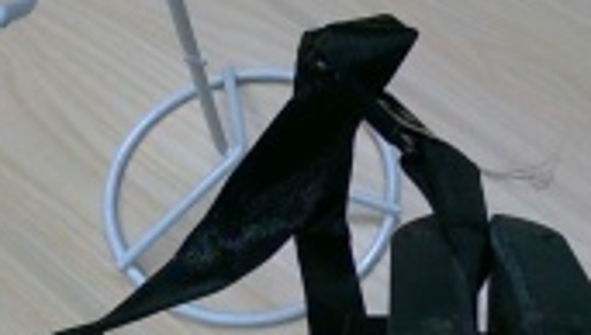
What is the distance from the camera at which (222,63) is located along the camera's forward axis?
40.6 centimetres

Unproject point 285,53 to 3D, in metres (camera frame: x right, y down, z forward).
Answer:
(-0.004, -0.059, 0.406)

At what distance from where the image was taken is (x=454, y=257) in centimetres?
9.8

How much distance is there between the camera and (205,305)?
0.33 meters

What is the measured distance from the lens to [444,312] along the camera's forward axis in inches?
3.19

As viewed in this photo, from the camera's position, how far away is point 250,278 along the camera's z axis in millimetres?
335

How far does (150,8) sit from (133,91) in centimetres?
5.7

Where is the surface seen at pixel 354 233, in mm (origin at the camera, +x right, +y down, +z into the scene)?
(28, 30, 343)

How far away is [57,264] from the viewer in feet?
1.15

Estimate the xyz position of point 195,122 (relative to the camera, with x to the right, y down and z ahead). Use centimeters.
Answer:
(-4.8, -2.1, 38.6)

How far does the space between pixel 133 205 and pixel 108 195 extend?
12 millimetres

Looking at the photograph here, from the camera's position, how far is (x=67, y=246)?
1.162ft

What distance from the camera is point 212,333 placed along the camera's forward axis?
12.69 inches

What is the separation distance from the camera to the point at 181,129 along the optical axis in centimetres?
38.4
